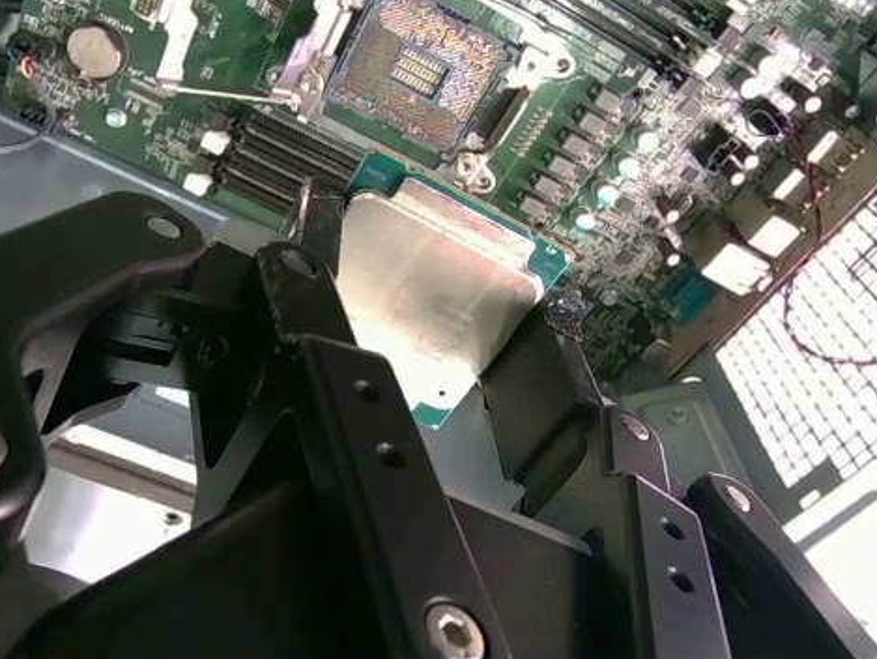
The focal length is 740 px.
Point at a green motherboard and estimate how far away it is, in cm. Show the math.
Pixel: (539, 38)
Edges: (19, 105), (846, 105)
Span in pixels = 846 − 19 = 827 px
Physical span ≈ 32.5 cm
Depth = focal length × physical span / span in pixels = 740 × 32.5 / 827 = 29.1 cm
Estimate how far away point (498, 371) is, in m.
0.151
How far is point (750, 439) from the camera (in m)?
0.279
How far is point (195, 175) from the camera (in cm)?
29.6
